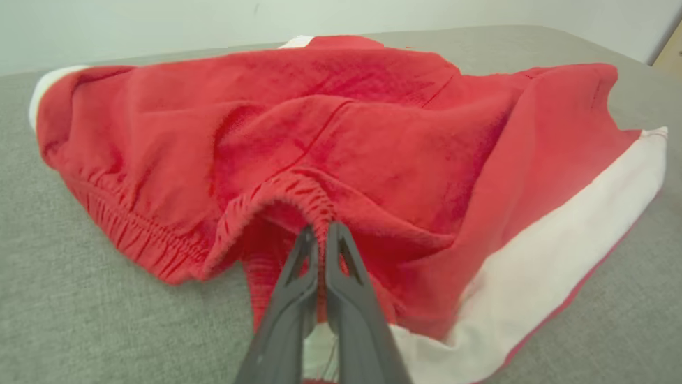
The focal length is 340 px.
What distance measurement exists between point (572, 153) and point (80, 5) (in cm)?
56.1

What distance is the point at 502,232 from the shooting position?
181mm

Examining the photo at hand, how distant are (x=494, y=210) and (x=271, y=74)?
0.465 ft

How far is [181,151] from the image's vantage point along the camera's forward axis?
0.472ft

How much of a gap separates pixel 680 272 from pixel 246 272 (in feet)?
0.80

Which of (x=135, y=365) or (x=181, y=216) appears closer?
(x=135, y=365)

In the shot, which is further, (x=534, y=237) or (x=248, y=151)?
(x=534, y=237)

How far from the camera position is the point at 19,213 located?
150 millimetres

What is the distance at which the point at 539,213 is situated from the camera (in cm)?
20.3

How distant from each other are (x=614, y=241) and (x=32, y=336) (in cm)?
29.9

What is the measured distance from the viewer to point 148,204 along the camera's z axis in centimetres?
13.6

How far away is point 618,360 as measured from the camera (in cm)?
15.2

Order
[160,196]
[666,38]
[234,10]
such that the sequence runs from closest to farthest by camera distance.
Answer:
1. [160,196]
2. [234,10]
3. [666,38]

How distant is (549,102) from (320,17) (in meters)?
0.44

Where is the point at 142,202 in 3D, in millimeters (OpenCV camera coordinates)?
(-83, 4, 136)

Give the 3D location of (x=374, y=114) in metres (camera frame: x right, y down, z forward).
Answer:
(0.016, -0.039, 0.178)

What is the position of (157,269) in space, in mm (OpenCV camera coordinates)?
(-77, 32, 134)

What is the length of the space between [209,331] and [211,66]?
142mm

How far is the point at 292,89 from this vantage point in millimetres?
203

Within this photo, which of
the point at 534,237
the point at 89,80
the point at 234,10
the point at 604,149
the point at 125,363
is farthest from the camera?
the point at 234,10

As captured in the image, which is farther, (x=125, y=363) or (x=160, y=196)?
(x=160, y=196)

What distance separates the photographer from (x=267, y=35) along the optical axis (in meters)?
0.56

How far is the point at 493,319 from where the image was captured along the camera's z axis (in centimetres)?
15.1
